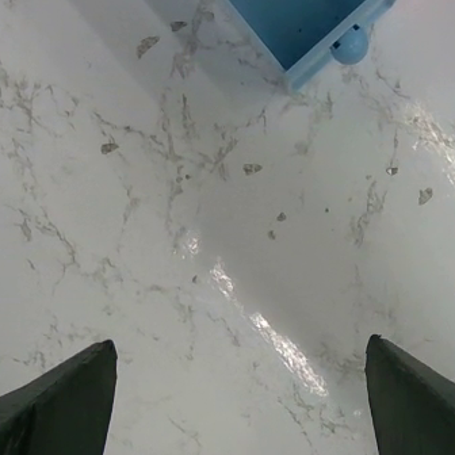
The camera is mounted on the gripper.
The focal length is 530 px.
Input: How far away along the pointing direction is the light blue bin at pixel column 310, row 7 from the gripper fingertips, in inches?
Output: about 8.8 inches
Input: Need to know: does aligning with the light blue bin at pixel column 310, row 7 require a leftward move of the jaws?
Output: no
